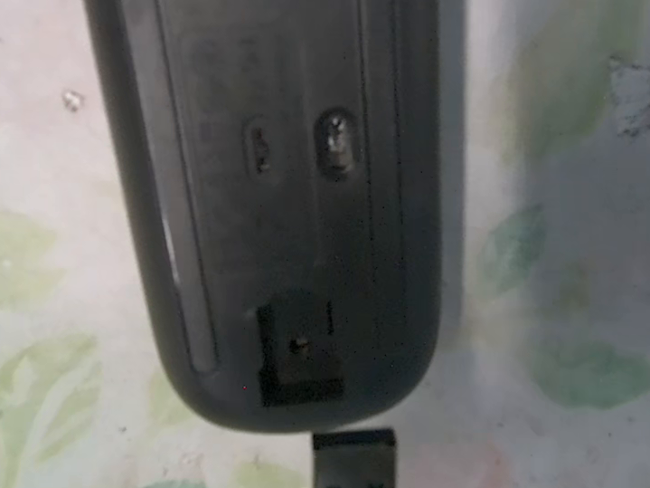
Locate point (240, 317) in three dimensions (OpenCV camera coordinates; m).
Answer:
(-0.015, 0.012, 0.108)

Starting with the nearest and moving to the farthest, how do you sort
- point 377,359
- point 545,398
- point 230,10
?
1. point 230,10
2. point 377,359
3. point 545,398

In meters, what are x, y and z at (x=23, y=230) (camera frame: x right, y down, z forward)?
(-0.060, -0.003, 0.122)

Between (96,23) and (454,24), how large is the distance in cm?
6.6

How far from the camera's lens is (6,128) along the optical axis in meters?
0.114

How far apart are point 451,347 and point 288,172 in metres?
0.069

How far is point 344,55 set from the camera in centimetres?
9.1

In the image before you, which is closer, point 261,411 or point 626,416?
point 261,411

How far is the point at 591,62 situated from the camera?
12.4 cm

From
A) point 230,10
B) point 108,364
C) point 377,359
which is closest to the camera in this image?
point 230,10

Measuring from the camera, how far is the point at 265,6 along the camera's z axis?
88mm

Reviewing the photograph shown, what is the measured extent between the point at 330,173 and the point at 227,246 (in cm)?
2.1

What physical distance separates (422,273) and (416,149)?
0.022m

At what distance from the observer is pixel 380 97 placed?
95mm

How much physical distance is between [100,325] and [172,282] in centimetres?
3.6

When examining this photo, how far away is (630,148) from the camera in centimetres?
13.2

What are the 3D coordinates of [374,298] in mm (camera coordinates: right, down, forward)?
(9, 9, 109)

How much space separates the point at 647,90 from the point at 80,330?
130 millimetres

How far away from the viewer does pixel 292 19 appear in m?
0.089

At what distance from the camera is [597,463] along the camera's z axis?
167mm

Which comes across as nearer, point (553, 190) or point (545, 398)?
point (553, 190)

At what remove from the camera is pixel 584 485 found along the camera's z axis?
0.558ft

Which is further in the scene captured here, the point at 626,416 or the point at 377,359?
the point at 626,416
